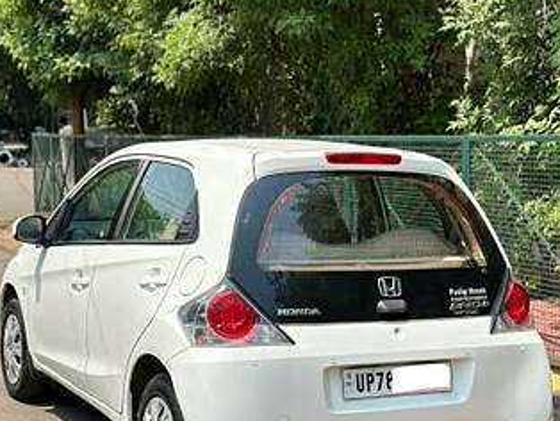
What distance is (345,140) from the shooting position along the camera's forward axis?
8.44 m

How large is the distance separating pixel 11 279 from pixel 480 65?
15.9 feet

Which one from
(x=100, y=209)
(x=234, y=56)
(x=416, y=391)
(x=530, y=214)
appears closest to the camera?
(x=416, y=391)

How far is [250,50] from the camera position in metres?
11.2

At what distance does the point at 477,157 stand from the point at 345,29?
314cm

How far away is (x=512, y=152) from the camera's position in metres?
7.05

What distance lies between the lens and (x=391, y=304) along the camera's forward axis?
14.0 feet

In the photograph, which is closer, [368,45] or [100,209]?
[100,209]

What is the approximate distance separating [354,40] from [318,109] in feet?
4.45

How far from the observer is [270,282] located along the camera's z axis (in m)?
4.20

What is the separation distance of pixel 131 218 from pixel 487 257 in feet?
5.79

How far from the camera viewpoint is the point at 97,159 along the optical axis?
1518 centimetres

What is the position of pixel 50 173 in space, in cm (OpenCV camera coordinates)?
(-393, -63, 1765)

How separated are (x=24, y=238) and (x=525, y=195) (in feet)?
10.9

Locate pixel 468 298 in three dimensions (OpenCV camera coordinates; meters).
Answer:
(0.81, 0.38, 4.47)

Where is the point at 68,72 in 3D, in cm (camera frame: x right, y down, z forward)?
(-321, -210, 1561)

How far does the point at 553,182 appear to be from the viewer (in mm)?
6760

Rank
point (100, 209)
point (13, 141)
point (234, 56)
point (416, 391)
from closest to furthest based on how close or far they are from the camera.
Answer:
point (416, 391)
point (100, 209)
point (234, 56)
point (13, 141)

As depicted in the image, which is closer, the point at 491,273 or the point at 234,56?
the point at 491,273

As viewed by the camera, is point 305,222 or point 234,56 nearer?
point 305,222

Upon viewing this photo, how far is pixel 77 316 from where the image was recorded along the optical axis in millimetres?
5372

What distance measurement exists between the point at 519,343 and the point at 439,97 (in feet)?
20.8

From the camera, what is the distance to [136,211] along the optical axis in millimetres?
5134
